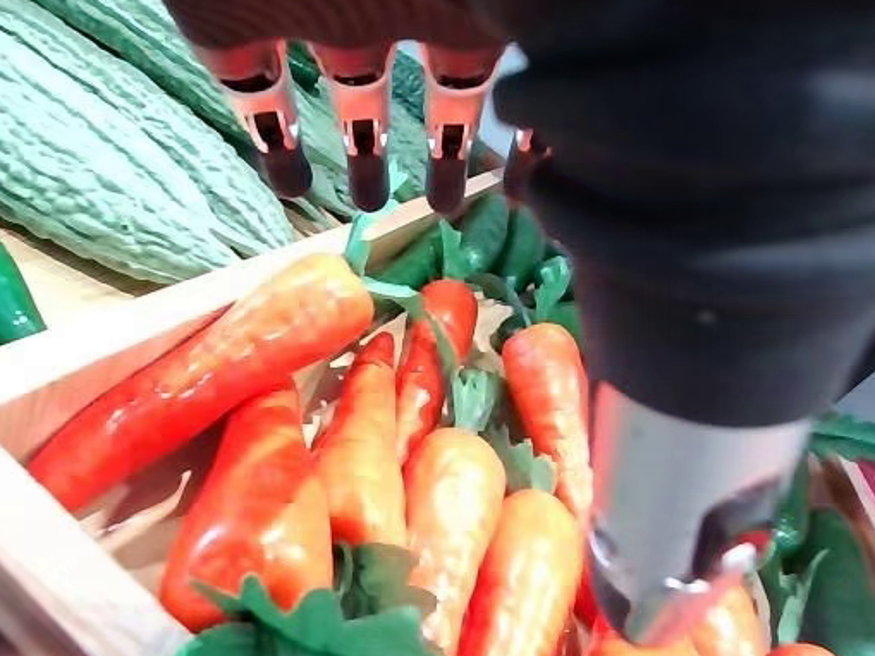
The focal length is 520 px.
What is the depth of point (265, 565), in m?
0.142
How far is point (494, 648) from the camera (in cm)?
19.1
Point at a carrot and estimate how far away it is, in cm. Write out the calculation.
Location: (312, 309)
Opposite edges: (176, 347), (221, 414)
Apparent size = √((221 − 176)² + (414 − 347)²) = 81 px
Real size ≈ 2.9 cm
Depth = focal length × real size / apparent size = 520 × 2.9 / 81 = 18.6 cm
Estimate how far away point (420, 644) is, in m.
0.119
